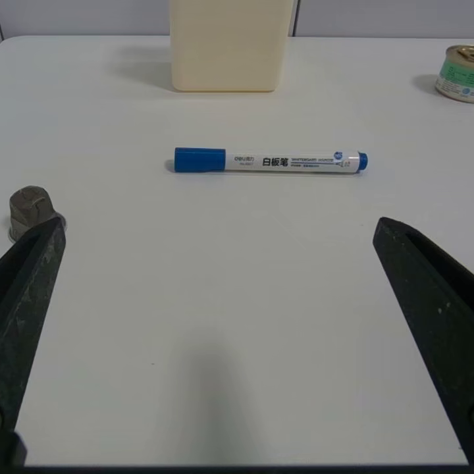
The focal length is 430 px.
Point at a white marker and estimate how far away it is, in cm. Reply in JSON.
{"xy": [197, 160], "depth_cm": 31.9}
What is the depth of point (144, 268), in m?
0.25
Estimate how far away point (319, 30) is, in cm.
57.8
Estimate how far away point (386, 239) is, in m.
0.12
